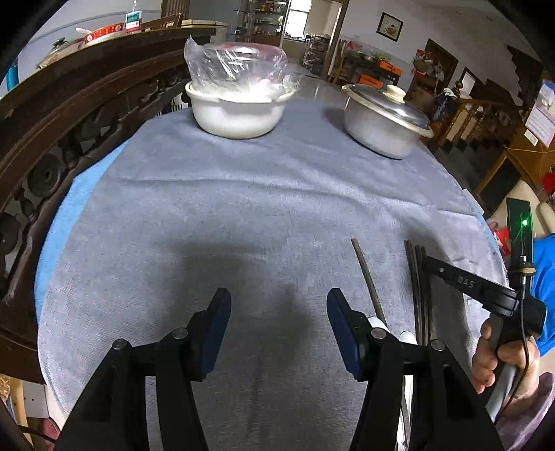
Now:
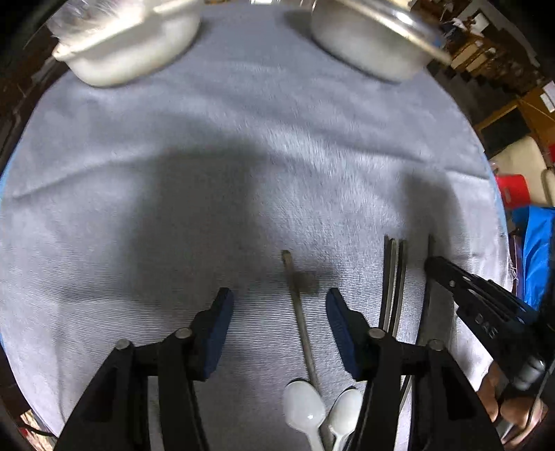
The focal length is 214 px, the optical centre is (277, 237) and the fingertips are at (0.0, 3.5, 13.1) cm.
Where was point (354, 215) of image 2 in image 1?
[385, 228]
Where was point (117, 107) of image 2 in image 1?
[234, 151]
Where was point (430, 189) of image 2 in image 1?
[429, 220]
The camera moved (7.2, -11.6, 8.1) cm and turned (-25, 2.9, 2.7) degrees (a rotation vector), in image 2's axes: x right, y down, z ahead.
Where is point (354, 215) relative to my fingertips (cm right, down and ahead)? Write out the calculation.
In image 1: (385, 228)
Lens distortion: small
With the camera's turn undone = (385, 228) rotated by (25, -2.9, -2.7) degrees = (382, 122)
Parallax in y = 122 - 215 = -93 px
Pixels from centre = 122 - 237 = -115 px
Depth = (focal length × move down - pixels from centre × move ahead) / parallax = (214 × (-11.6) - (-115) × 8.1) / (-93) = (-2482.4 - (-931.5)) / (-93) = -1550.9 / (-93) = 16.7 cm
Right of the camera ≈ 6.3 cm
Down from the camera ≈ -1.8 cm
Offset = (right, down, depth) - fingertips = (6.3, -1.8, 16.7) - (0.0, 3.5, 13.1) = (6.3, -5.3, 3.6) cm
Between the fingers? no
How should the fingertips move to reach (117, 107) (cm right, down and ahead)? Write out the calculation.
In image 1: (234, 151)
Lens distortion: too large to triangulate
Depth by eye ≈ 13.6 cm
Right of the camera ≈ -15.9 cm
Down from the camera ≈ -13.0 cm
Offset = (right, down, depth) - fingertips = (-15.9, -13.0, 13.6) - (0.0, 3.5, 13.1) = (-15.9, -16.5, 0.5) cm
Between the fingers? no
